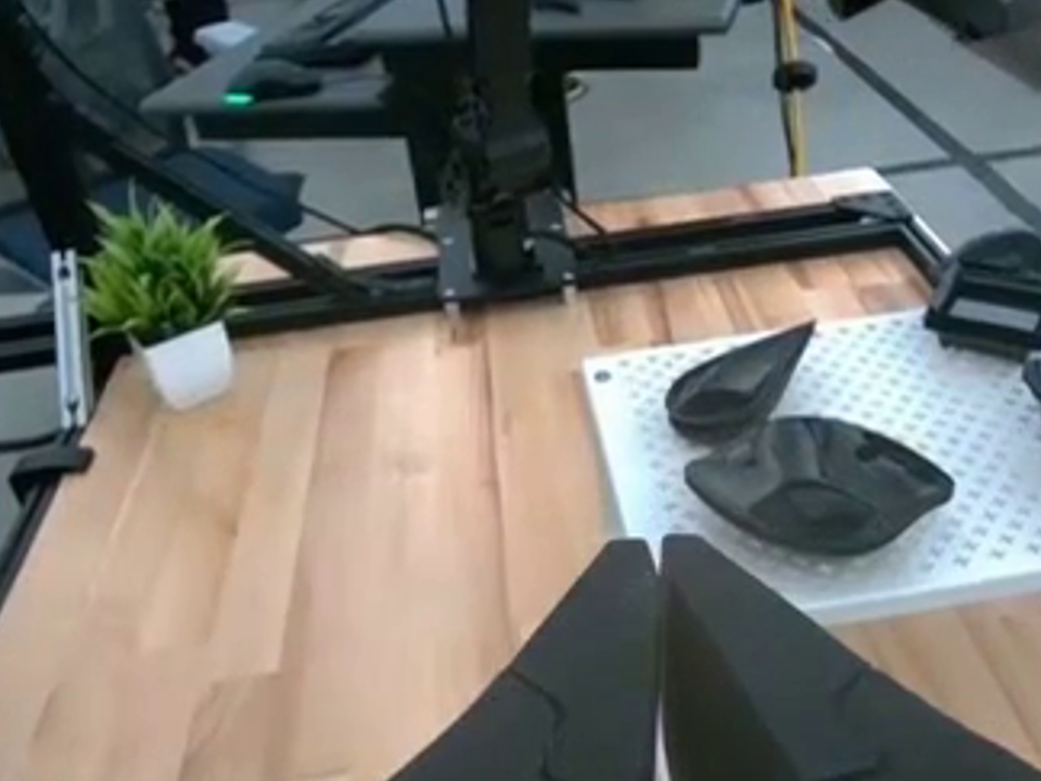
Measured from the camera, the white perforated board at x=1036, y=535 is 44.6 cm away.
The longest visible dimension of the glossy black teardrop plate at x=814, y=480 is 9.6 cm.
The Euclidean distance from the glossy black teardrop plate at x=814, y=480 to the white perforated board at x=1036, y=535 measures 9.8 cm.
